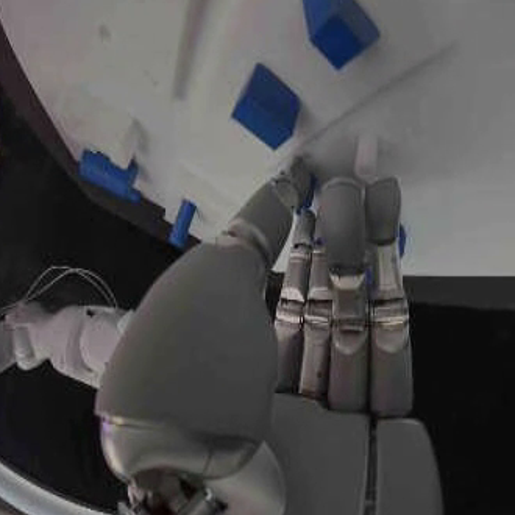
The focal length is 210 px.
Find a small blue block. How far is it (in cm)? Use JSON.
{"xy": [267, 105], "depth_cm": 6.5}
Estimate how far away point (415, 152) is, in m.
0.074
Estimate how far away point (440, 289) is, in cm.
19.4
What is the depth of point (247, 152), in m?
0.123
